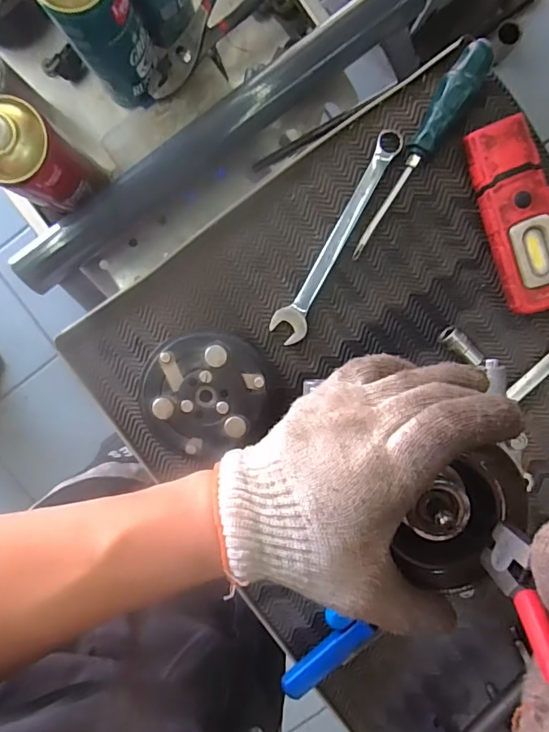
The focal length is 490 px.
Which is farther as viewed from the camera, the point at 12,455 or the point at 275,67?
the point at 12,455

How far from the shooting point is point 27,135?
363 millimetres

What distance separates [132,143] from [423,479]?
0.435 m

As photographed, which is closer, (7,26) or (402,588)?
(402,588)

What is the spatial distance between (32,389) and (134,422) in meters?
0.953

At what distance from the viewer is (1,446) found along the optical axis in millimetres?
1302

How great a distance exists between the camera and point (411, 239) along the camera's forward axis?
44.0 cm

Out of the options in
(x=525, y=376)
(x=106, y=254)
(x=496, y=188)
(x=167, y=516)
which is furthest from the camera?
(x=106, y=254)

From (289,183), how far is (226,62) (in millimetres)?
185

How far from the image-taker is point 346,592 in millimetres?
250

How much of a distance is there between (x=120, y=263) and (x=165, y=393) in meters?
0.193

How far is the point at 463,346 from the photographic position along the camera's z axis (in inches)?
17.08

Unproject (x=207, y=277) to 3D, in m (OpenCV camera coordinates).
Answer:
(-0.060, -0.080, 0.447)

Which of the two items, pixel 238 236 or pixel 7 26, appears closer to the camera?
pixel 238 236

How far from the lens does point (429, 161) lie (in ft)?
1.383

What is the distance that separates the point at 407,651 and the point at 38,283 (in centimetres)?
51.3

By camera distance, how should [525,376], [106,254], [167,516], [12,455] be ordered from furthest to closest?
[12,455]
[106,254]
[525,376]
[167,516]

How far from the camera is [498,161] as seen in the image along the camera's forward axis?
0.405m

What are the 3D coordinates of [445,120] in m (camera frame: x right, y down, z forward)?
(0.139, -0.200, 0.404)

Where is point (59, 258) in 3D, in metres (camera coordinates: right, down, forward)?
(-0.199, -0.100, 0.458)

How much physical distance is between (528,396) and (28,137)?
46.8 cm

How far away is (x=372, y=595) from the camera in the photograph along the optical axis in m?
0.252

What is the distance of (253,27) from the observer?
508 mm
